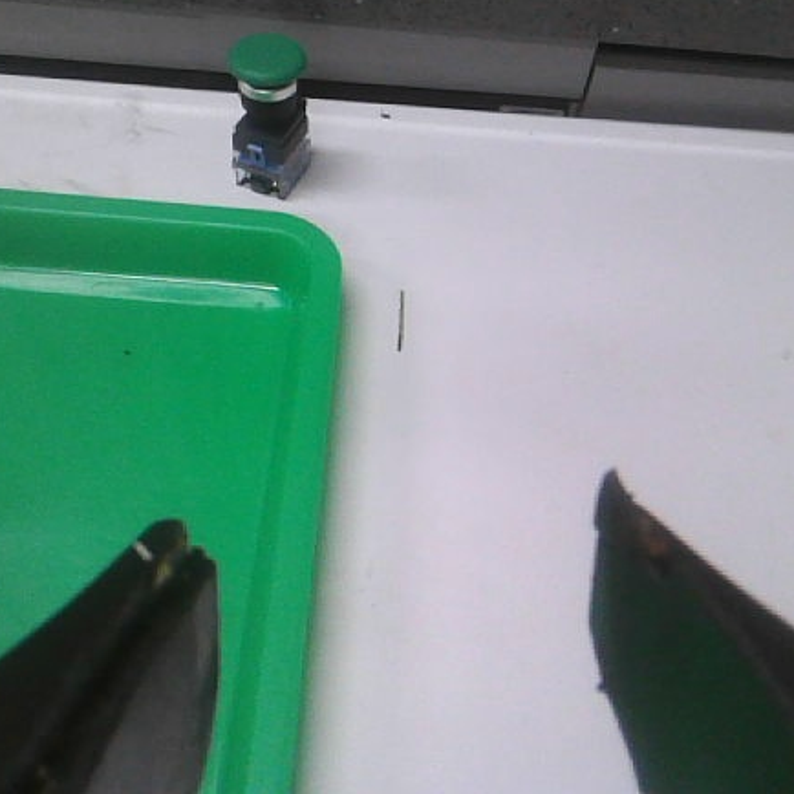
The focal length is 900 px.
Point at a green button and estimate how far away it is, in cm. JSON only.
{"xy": [266, 61], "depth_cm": 42.7}
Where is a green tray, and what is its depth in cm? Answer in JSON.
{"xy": [42, 374], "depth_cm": 39.5}
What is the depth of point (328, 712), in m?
0.32
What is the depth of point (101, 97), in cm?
51.9
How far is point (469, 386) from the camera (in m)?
0.41
